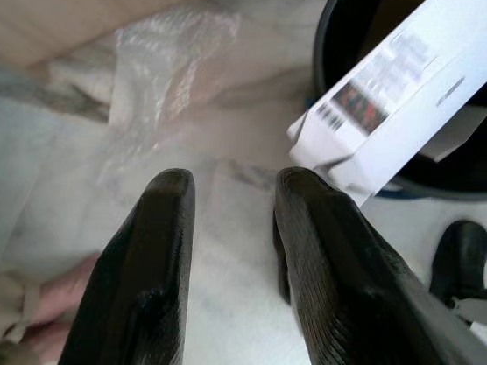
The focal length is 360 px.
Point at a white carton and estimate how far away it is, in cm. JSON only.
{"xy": [359, 135], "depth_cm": 32.7}
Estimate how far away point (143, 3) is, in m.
0.58
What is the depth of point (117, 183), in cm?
69.7
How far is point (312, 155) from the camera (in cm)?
33.3
